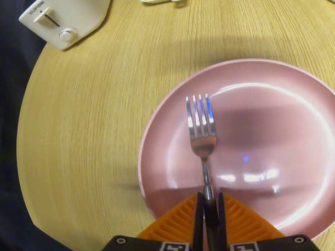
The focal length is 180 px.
what is distance between the round wooden table near x=104, y=100 and the metal fork near x=202, y=130
A: 101 mm B: 143 mm C: 71 mm
B
How far is the pink plate near x=294, y=138 from pixel x=320, y=6?
A: 289 mm B: 621 mm
A
the depth at the pink plate near x=294, y=138?
A: 54 mm B: 137 mm C: 86 mm
B
Work out whether the round wooden table near x=104, y=100 or the metal fork near x=202, y=130 is the more distant one.
A: the round wooden table B: the metal fork
A
